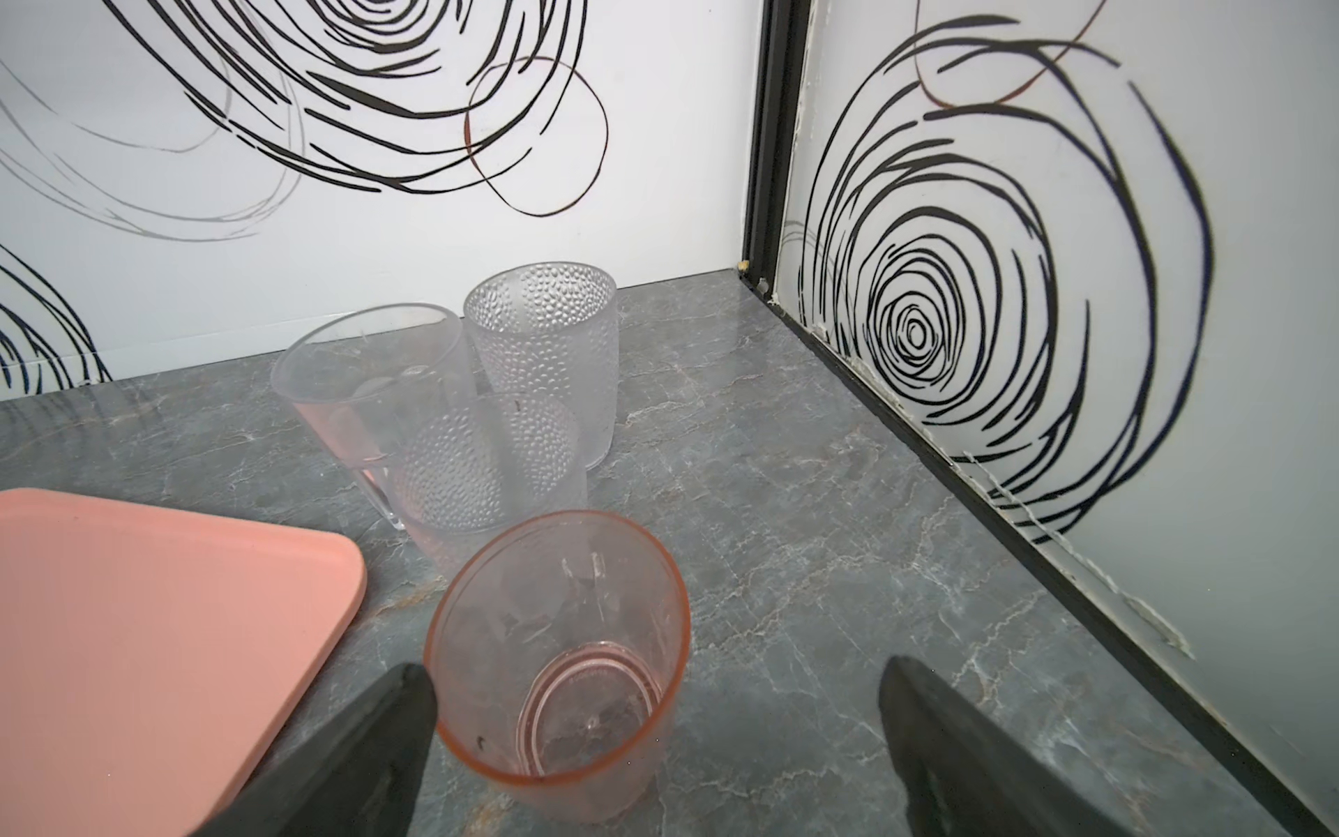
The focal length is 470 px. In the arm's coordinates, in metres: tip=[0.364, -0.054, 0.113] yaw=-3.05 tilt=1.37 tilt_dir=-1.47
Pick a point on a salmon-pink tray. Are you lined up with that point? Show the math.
Salmon-pink tray: at (174, 620)
Going straight down, the gripper lands at: (668, 833)
Offset right in the picture ≈ -0.232 m
Offset up in the picture ≈ 0.080 m
Picture right, in the arm's axes = (cos(yaw), sin(yaw)) = (cos(-3.05), sin(-3.05)) = (-0.996, -0.091)
Picture up, in the arm's axes = (-sin(yaw), cos(yaw)) = (0.091, -0.996)
Move = offset right · picture right + offset up · picture up = -0.232 · (-0.996, -0.091) + 0.080 · (0.091, -0.996) = (0.238, -0.059) m
New position = tip + move = (0.364, -0.054) + (0.238, -0.059) = (0.602, -0.113) m
Distance to move = √(0.238² + (-0.059)²) = 0.245 m
Lined up (within 0.02 m)? 0.245 ≥ 0.02, so no
